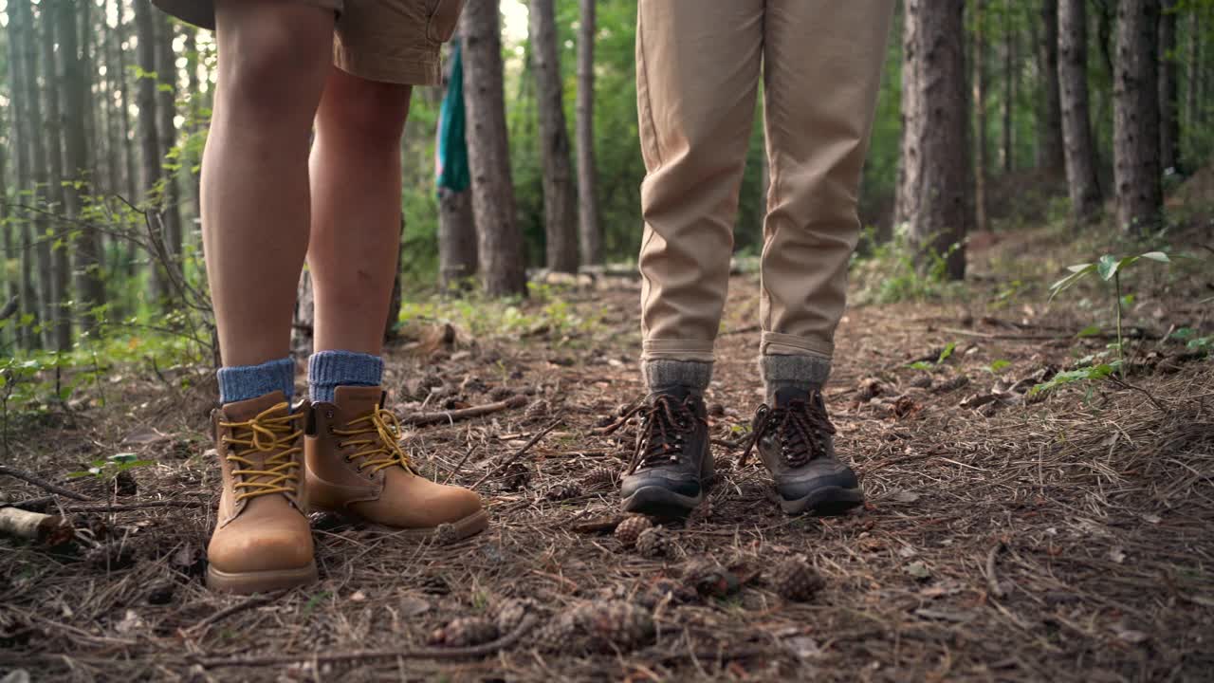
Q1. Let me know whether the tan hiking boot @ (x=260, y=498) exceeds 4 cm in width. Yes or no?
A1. Yes.

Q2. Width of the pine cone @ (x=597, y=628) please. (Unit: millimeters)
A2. 46 mm.

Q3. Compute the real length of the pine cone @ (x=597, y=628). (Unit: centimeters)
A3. 10.7 cm.

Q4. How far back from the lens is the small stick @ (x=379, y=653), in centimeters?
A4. 92.3 cm.

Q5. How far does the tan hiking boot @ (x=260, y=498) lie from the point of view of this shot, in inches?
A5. 43.8 in.

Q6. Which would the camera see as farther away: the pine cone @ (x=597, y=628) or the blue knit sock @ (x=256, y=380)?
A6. The blue knit sock.

